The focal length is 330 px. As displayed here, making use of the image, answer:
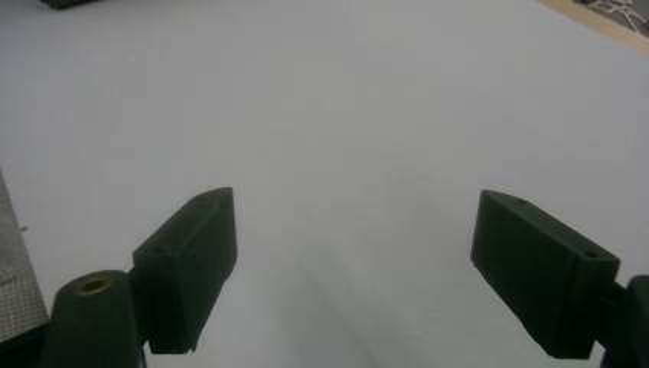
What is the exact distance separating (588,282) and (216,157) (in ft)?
0.651

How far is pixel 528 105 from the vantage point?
0.878ft

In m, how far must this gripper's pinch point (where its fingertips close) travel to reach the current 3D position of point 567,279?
0.062

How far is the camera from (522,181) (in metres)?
0.222

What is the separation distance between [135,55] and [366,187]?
0.715 ft

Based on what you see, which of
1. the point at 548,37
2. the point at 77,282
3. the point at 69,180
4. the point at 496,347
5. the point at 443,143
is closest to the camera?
the point at 77,282

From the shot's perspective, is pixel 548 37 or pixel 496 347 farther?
pixel 548 37

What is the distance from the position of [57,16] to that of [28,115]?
12.6cm

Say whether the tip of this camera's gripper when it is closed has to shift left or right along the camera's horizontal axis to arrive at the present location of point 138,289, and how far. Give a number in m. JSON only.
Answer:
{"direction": "left", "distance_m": 0.046}

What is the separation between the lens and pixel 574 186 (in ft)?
0.732

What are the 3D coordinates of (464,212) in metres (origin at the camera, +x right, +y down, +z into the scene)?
(0.087, 0.018, 0.205)

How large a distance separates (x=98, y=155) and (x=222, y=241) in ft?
0.563

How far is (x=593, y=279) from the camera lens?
0.065m

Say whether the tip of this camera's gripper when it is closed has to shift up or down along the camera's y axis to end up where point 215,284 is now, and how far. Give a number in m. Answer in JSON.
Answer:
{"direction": "down", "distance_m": 0.019}

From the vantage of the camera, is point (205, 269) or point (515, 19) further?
point (515, 19)

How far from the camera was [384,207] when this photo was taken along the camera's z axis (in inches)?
8.02

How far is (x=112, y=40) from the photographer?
0.279 m

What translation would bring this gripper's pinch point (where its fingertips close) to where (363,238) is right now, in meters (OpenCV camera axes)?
(0.014, 0.025, 0.079)

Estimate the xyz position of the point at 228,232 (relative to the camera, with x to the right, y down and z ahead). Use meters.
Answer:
(-0.027, 0.014, 0.096)

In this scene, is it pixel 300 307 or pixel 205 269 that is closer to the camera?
pixel 205 269

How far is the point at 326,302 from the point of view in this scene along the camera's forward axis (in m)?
0.169

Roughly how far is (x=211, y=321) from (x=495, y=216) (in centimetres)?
13.6

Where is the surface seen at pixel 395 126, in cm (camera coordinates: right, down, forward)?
(5.3, -4.2, 24.4)

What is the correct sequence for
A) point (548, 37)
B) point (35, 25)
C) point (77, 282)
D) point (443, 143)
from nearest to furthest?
point (77, 282) < point (443, 143) < point (35, 25) < point (548, 37)

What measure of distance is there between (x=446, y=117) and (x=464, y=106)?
0.072ft

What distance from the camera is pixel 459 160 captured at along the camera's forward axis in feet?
0.753

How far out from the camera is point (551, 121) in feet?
0.845
